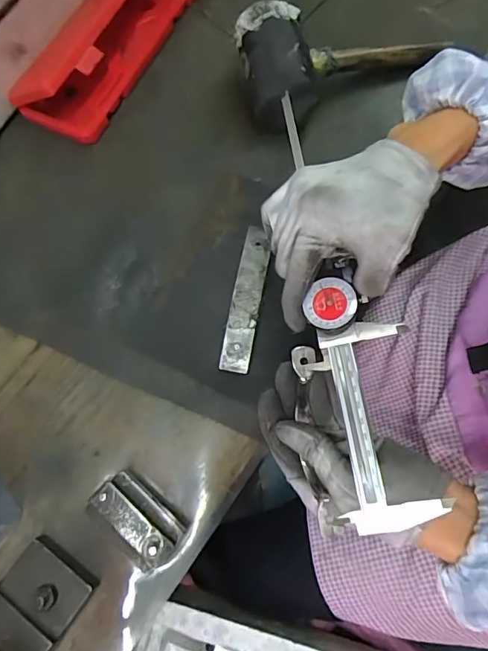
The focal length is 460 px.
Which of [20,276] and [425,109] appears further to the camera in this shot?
[20,276]

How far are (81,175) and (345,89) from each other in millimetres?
309

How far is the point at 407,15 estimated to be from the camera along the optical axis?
1.791ft

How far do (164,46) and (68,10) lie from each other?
114mm

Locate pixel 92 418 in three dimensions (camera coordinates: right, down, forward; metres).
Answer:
(-0.135, 0.082, 0.416)

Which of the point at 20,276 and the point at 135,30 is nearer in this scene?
the point at 20,276

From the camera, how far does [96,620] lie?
0.378 m

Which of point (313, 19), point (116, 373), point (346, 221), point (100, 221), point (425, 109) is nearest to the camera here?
point (346, 221)

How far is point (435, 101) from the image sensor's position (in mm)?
308

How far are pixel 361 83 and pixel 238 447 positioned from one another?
0.413 m

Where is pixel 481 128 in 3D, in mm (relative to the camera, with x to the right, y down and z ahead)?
(155, -129, 296)

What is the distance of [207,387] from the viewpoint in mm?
421

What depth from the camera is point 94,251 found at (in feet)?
1.515

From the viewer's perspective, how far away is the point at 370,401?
567 mm

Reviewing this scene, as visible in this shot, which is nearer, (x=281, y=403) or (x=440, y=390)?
(x=281, y=403)

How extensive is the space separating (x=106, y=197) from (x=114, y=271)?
8.5 centimetres

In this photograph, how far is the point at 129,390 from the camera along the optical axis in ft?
1.381

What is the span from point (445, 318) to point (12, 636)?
0.478 m

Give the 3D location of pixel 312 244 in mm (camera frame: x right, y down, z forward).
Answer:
(43, -51, 289)

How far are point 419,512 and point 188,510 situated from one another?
200mm

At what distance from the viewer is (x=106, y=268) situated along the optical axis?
456 millimetres

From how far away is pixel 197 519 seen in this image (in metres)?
0.391

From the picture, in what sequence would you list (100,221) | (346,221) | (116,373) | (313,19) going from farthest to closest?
(313,19) > (100,221) > (116,373) > (346,221)
